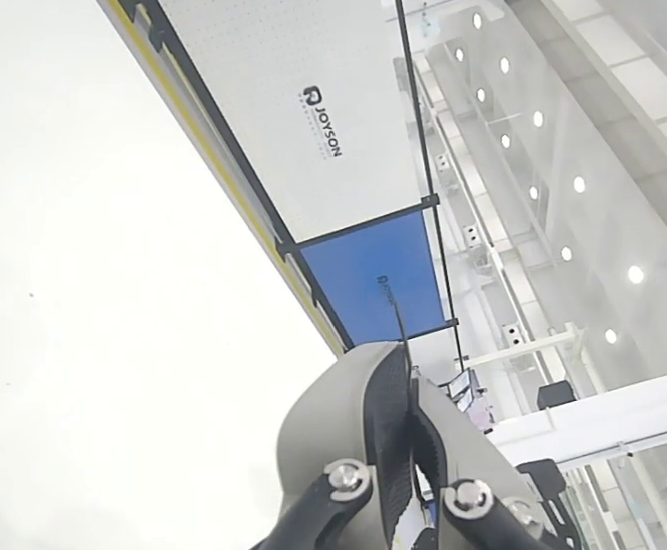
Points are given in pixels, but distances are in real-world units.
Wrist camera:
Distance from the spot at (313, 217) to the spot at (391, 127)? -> 0.68 metres.
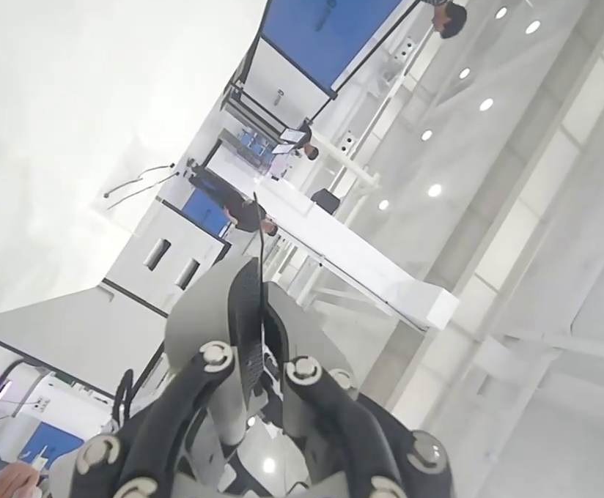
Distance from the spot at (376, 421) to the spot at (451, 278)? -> 5.17 metres.
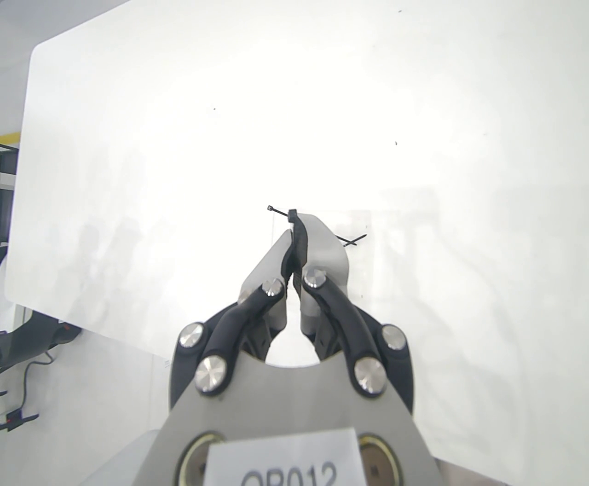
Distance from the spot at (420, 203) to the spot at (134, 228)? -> 0.40 metres.
